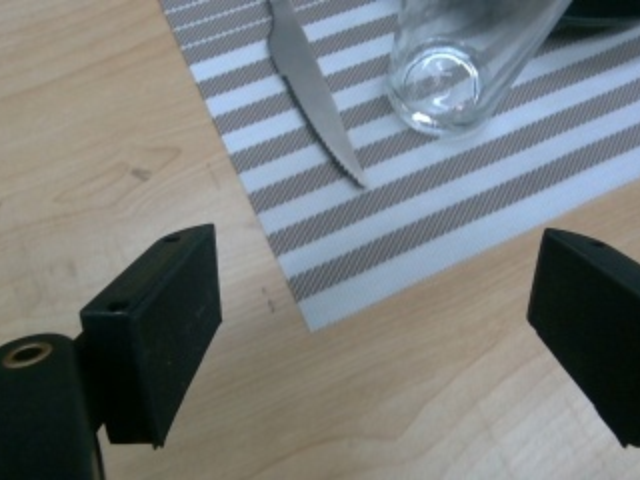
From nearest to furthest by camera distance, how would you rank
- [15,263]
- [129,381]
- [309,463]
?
1. [129,381]
2. [309,463]
3. [15,263]

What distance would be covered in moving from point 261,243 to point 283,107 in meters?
0.072

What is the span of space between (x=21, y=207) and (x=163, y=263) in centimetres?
16.6

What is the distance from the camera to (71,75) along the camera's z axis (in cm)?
22.7

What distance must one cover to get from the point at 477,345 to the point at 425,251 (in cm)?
4.7

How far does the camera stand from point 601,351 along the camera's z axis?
0.077 m

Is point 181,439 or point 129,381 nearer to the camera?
point 129,381

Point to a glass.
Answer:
(463, 61)

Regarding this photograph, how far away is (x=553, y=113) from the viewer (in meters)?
0.220

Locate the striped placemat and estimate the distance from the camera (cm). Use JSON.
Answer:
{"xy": [513, 171], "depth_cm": 21.1}

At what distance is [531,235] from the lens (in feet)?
0.664

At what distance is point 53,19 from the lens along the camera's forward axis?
0.236 m

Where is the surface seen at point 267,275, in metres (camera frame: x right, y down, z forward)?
(-0.024, 0.016, 0.197)

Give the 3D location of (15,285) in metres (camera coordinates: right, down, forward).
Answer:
(-0.135, 0.020, 0.196)

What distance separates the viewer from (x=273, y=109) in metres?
0.220

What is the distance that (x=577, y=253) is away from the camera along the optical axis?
0.272 ft

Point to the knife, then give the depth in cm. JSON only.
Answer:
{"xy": [313, 95], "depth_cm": 21.9}

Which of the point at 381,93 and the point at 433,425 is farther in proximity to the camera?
the point at 381,93

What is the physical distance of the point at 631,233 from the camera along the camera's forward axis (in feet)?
0.665

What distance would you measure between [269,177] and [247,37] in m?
0.083
